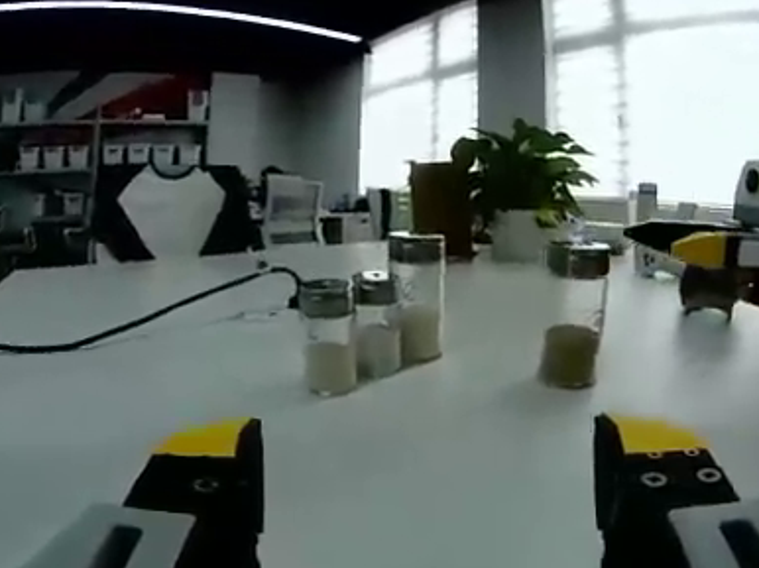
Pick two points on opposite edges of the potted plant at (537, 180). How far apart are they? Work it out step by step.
True size ~ 30.6 cm
Edges: (472, 208), (579, 163)
Size in the image = sqrt((579 - 472)**2 + (208 - 163)**2) = 116 px
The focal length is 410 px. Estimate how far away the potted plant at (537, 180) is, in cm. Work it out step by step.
Depth = focal length * true size / size in the image = 410 * 30.6 / 116 = 108.2 cm
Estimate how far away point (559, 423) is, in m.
0.274
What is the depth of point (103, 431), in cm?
19.8
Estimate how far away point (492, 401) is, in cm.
31.2
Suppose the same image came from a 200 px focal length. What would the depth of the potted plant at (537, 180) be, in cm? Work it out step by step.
Depth = focal length * true size / size in the image = 200 * 30.6 / 116 = 52.8 cm
